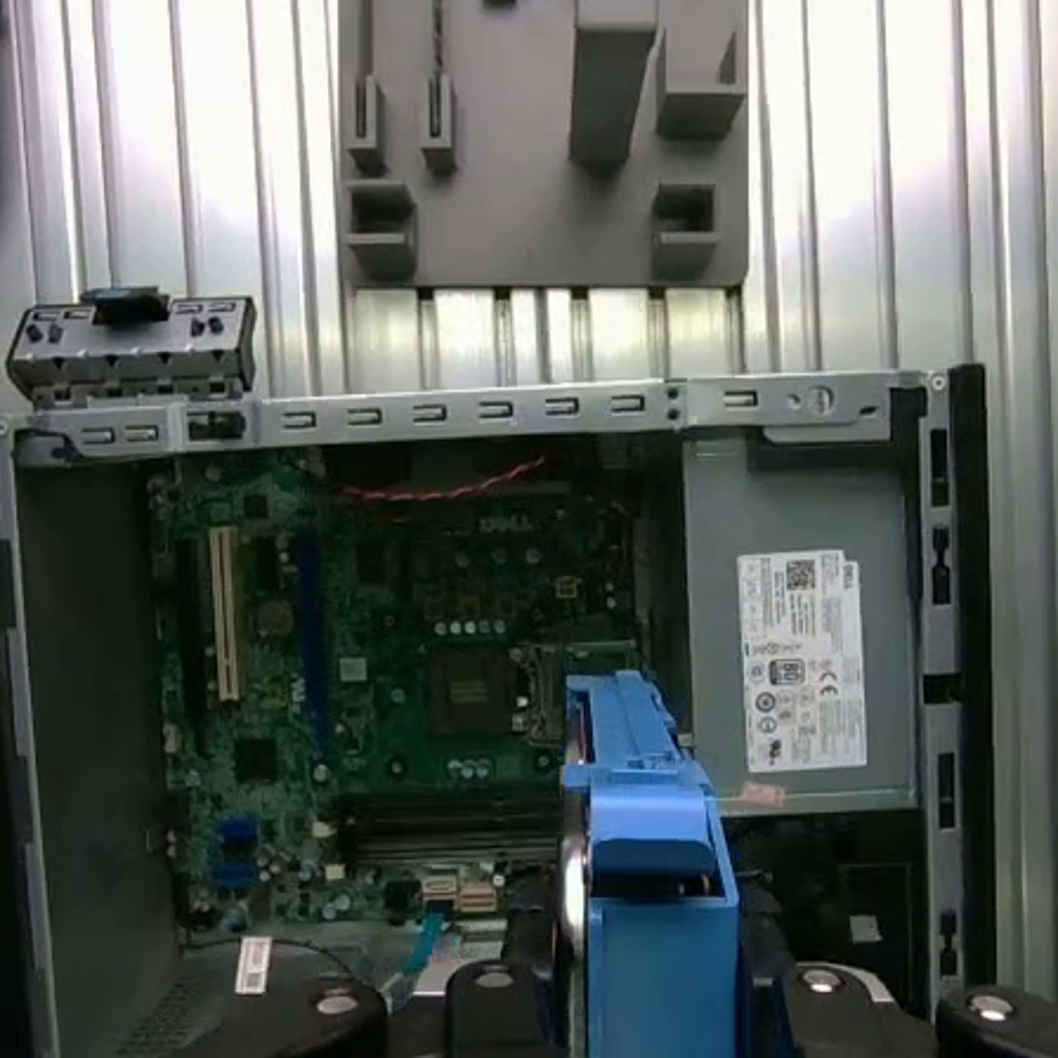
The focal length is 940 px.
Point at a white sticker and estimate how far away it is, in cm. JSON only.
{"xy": [797, 598], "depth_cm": 32.8}
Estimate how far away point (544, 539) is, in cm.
46.6
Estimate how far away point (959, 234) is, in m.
0.48
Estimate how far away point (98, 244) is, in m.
0.48
